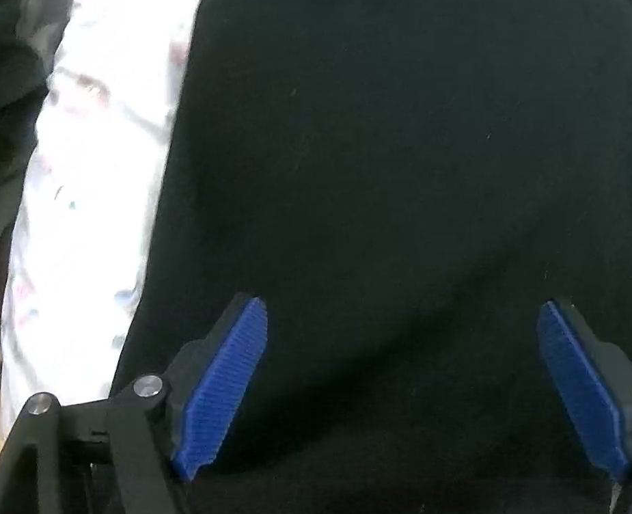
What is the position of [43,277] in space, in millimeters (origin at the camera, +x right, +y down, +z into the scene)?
(-141, 16, 183)

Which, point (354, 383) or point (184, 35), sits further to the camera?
point (184, 35)

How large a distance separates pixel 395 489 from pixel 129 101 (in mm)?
233

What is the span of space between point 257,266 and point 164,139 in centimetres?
8.8

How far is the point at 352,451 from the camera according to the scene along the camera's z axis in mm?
169

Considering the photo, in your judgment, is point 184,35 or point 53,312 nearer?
point 53,312

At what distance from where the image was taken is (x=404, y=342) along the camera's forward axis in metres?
0.182

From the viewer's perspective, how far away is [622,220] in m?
0.203

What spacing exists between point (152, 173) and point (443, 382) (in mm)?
174

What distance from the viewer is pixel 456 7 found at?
9.24 inches

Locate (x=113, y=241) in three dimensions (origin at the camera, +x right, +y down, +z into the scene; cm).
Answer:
(-10.1, -0.4, 19.2)

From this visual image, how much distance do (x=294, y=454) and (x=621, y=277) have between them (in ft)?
0.648

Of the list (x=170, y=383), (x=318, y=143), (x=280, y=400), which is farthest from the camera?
(x=318, y=143)

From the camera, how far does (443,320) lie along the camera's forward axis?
0.615 ft

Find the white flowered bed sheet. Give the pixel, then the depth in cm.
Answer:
(105, 134), 20.0 cm

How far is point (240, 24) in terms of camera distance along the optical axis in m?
0.209

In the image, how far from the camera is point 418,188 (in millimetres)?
207

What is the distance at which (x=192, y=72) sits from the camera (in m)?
0.199
